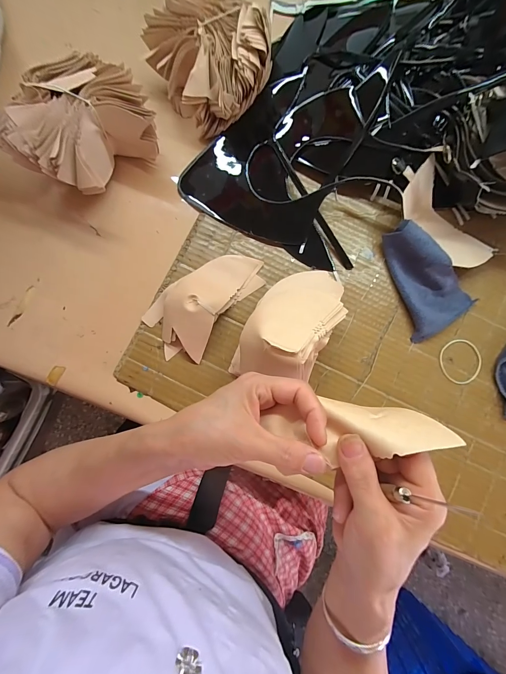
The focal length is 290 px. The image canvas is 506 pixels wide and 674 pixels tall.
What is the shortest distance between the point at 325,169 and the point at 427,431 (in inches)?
13.62

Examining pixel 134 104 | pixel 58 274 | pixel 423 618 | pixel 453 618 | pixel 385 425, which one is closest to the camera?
pixel 385 425

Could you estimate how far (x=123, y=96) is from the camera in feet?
1.09

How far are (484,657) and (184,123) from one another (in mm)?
1871

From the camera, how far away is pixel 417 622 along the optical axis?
0.94 m

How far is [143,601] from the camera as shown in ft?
0.67

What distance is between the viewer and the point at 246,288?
0.39 meters

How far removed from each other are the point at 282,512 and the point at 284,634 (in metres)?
0.12

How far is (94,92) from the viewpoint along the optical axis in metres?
0.33

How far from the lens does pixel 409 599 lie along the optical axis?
1.04 meters

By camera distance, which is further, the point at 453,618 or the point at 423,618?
the point at 453,618

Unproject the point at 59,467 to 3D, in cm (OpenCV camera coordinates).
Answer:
(-17.8, 12.0, 27.0)

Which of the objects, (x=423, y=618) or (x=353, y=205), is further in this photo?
(x=423, y=618)

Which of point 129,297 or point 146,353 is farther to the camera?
point 129,297

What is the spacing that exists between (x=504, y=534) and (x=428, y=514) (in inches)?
11.23

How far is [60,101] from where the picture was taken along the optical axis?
0.33 meters

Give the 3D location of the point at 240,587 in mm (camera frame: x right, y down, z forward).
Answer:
(-11, 235, 276)

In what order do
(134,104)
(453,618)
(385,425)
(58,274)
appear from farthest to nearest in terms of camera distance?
(453,618) > (58,274) > (134,104) > (385,425)

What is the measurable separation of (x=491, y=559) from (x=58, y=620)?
1.494 ft

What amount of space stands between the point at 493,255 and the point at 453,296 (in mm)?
67

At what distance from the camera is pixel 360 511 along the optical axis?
19.3 centimetres

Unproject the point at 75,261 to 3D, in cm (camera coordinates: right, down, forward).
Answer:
(-23.5, -10.0, 38.9)

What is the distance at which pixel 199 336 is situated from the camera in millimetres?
356
